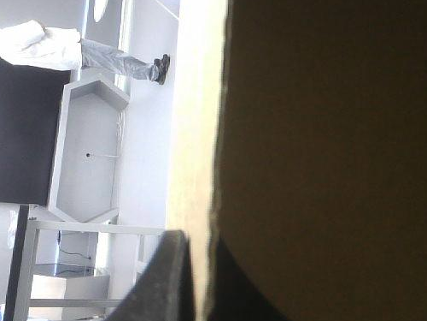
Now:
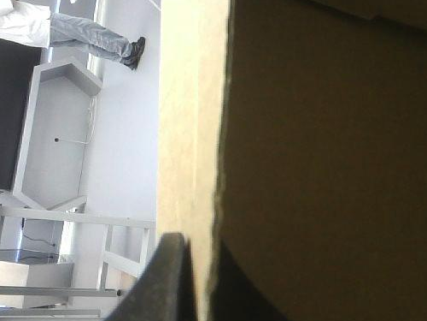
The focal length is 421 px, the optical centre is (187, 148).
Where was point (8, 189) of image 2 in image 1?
[44, 205]
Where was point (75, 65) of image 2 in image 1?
[103, 81]
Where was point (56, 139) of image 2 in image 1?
[88, 155]
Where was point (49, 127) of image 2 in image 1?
[81, 144]
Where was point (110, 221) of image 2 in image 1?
[142, 231]
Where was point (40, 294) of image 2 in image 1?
[78, 305]
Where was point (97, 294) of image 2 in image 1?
hidden
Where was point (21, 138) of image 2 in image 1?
[54, 154]
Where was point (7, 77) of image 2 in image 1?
[39, 97]
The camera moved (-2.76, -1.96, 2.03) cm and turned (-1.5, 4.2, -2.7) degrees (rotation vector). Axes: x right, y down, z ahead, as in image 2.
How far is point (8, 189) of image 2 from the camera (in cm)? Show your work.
Same point in image 1: (44, 205)
Lens distortion: small
With the camera's turn undone = (44, 205) rotated by (1.5, -4.2, 2.7) degrees = (7, 188)
Parallax in x = 7 − 8 = -1 px, too small to triangulate
Depth by eye ≈ 423.1 cm
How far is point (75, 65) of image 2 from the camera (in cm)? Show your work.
Same point in image 1: (103, 81)
Lens distortion: small
With the camera's turn undone = (103, 81) rotated by (1.5, -4.2, 2.7) degrees = (74, 64)
Parallax in x = 74 − 75 = -1 px, too small to triangulate
Depth by eye ≈ 454.7 cm
